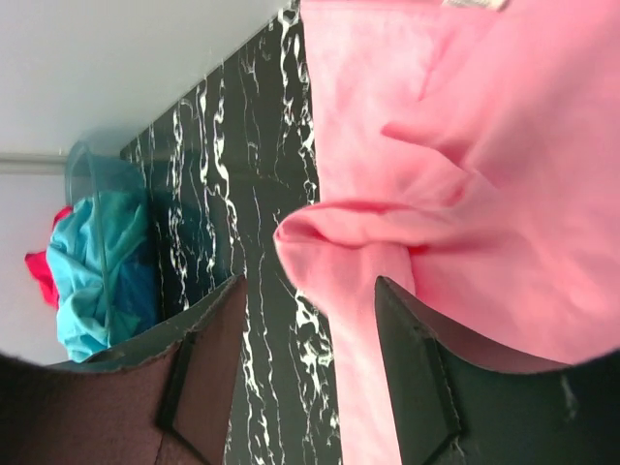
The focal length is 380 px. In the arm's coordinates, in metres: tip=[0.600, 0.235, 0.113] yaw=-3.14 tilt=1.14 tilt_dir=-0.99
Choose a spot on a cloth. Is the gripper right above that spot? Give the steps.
Cloth: pixel (468, 135)
Where the gripper would land: (427, 271)
Gap right in the picture ≈ 0.030 m
Gap up in the picture ≈ 0.064 m
Picture right, in the arm's axes = (cos(yaw), sin(yaw)) = (cos(-3.14), sin(-3.14)) = (-1.000, -0.002)
Picture up, in the arm's axes = (-sin(yaw), cos(yaw)) = (0.002, -1.000)
Move = gap right × picture right + gap up × picture up = 0.030 × (-1.000, -0.002) + 0.064 × (0.002, -1.000) = (-0.030, -0.064) m
Goal = tip + move = (0.600, 0.235) + (-0.030, -0.064) = (0.570, 0.171) m
Distance to move = √((-0.030)² + (-0.064)²) = 0.071 m
Lined up (within 0.02 m)? 0.071 ≥ 0.02, so no
